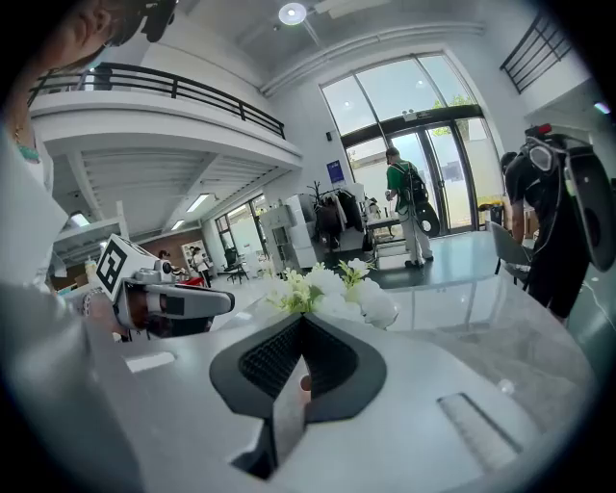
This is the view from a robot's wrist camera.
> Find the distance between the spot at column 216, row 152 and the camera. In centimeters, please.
164.5cm
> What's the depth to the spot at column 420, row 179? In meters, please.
1.506m
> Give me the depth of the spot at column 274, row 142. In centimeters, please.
239.1cm
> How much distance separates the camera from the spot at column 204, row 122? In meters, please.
1.283m
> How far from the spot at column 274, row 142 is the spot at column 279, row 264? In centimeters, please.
270.7cm
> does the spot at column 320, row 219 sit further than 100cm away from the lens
yep
